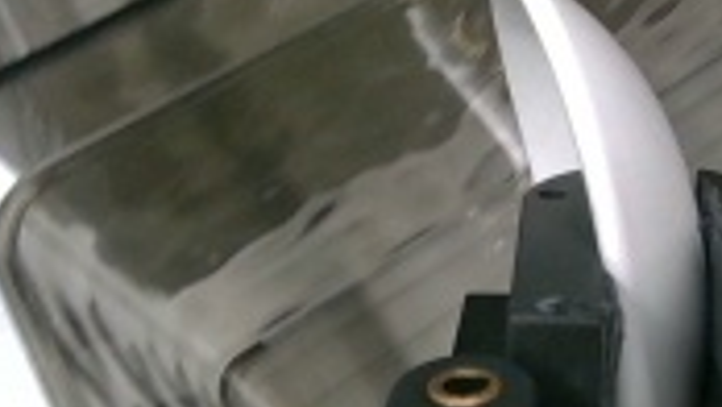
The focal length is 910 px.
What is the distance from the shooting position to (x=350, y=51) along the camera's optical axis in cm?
15.9

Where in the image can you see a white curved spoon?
(612, 155)

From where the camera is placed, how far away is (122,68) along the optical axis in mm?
144

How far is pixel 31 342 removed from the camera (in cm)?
12.1

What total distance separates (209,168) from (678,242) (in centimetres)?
9.8

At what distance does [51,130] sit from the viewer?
0.146m

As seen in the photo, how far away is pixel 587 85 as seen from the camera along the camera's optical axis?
97 millimetres

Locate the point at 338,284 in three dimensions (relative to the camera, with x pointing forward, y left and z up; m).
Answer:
(0.196, 0.004, -0.017)

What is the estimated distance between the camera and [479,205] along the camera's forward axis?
197mm

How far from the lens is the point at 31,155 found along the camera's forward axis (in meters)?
0.149

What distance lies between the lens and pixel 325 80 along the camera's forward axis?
0.162 metres

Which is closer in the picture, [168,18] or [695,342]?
[695,342]

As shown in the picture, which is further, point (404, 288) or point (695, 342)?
point (404, 288)

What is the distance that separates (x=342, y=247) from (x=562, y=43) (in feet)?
0.328

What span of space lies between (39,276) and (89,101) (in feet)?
0.100

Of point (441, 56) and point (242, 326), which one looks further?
point (242, 326)

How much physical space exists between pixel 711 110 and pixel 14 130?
14.2 centimetres

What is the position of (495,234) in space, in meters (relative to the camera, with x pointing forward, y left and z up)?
(0.194, -0.029, -0.007)
